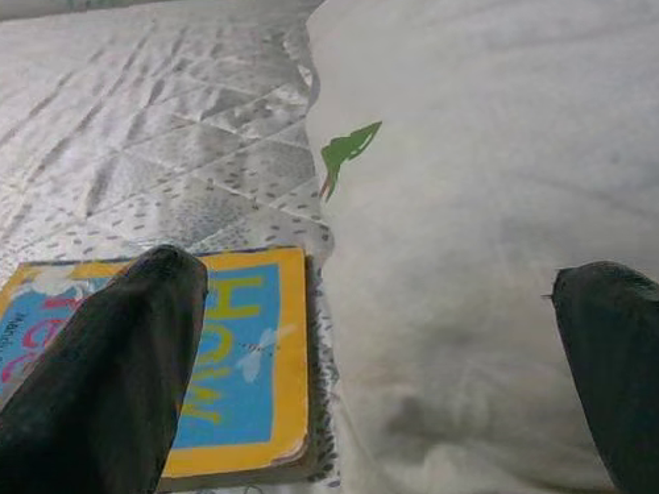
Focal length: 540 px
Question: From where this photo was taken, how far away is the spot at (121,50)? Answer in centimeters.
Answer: 91.0 centimeters

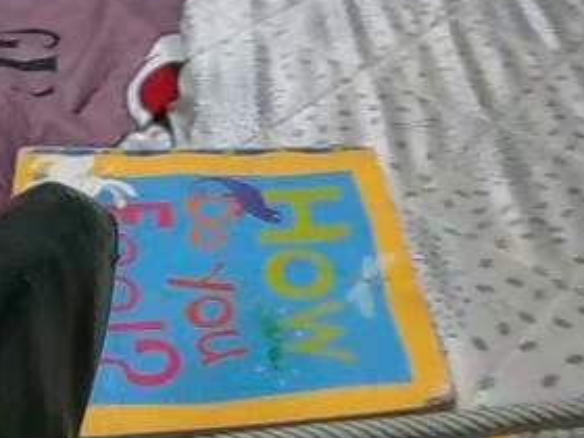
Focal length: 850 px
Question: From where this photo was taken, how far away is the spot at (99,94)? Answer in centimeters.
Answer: 48.7 centimeters

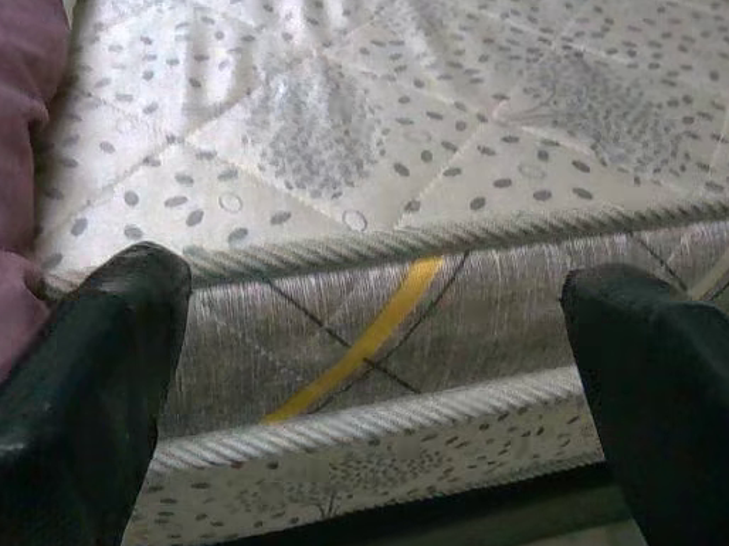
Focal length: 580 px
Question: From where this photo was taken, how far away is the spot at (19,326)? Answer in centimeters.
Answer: 14.4 centimeters

